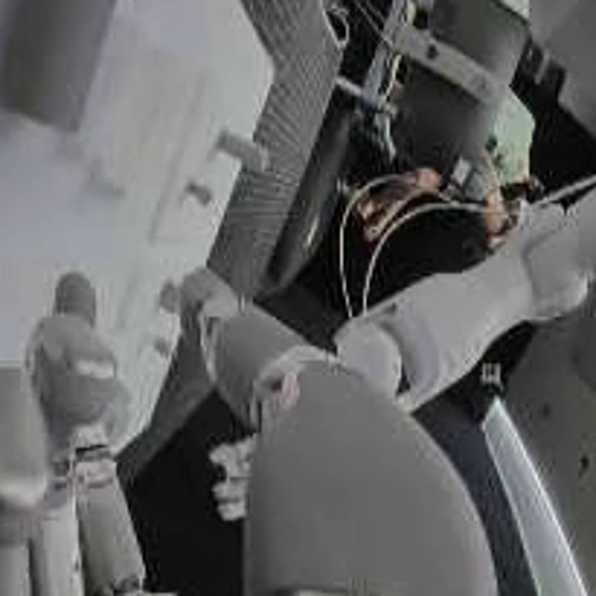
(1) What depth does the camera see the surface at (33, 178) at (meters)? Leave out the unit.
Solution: 0.15
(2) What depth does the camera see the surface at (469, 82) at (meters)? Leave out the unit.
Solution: 1.16
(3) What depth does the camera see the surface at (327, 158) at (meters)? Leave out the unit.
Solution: 1.38
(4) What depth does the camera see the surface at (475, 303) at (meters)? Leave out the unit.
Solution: 0.51
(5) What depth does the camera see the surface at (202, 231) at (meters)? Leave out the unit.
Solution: 0.38
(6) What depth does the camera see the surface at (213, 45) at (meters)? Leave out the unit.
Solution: 0.26
